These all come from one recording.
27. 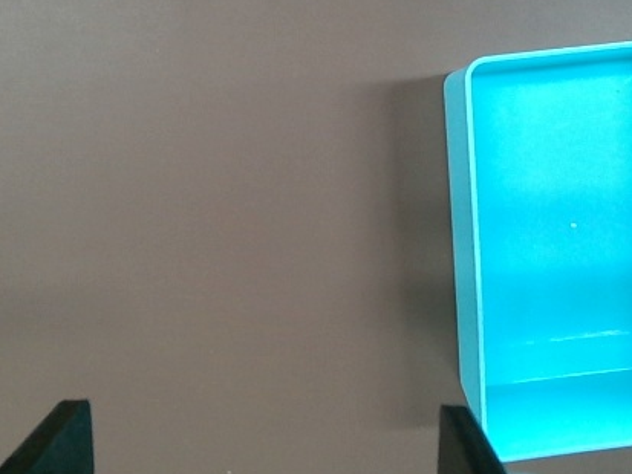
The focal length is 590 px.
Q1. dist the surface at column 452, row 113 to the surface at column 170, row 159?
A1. 24.3 cm.

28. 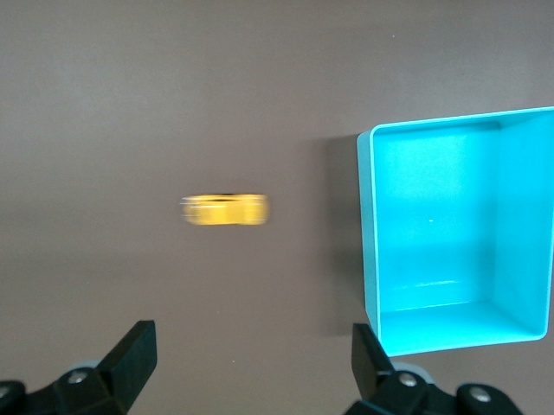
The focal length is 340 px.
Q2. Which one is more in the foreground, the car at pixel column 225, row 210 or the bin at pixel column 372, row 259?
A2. The bin.

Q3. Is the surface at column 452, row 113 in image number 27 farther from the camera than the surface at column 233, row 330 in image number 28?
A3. No.

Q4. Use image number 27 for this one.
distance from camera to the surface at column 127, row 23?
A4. 48.4 cm.

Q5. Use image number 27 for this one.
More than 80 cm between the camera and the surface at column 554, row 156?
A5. No.

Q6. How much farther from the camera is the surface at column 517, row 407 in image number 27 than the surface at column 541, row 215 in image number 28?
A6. 10.5 cm.

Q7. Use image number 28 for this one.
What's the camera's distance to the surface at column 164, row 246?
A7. 52.9 cm.

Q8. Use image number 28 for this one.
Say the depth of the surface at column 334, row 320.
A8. 56.4 cm.

